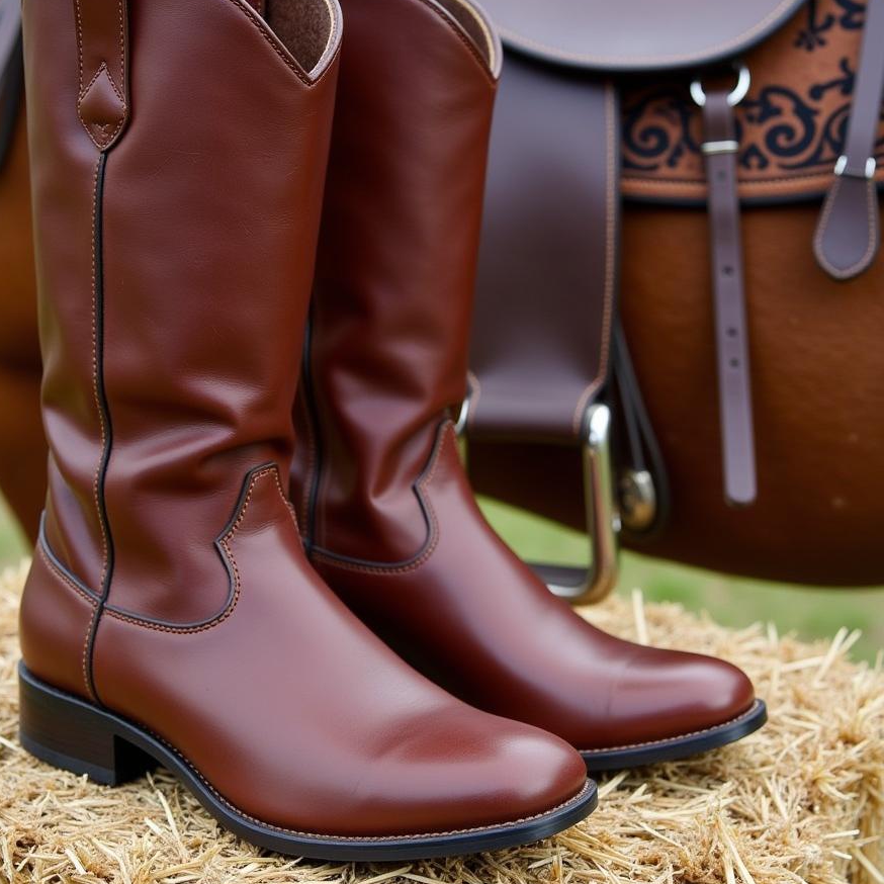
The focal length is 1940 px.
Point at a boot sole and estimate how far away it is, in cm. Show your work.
Position in the image: (143, 749)
Endpoints: (22, 728), (573, 824)
Apparent span = sqrt((573 - 22)**2 + (824 - 728)**2) = 559 px
True span ~ 25.0 cm
Depth = focal length * true span / apparent span = 1940 * 25.0 / 559 = 86.8 cm
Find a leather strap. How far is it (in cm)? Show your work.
Position in the image: (729, 297)
Endpoints: (717, 90), (742, 503)
Apparent span = sqrt((742 - 717)**2 + (503 - 90)**2) = 414 px
True span ~ 21.8 cm
Depth = focal length * true span / apparent span = 1940 * 21.8 / 414 = 102.2 cm
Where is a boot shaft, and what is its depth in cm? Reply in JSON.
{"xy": [168, 251], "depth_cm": 82.8}
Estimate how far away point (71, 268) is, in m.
0.855
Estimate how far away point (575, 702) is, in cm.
88.0
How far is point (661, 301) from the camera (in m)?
1.054
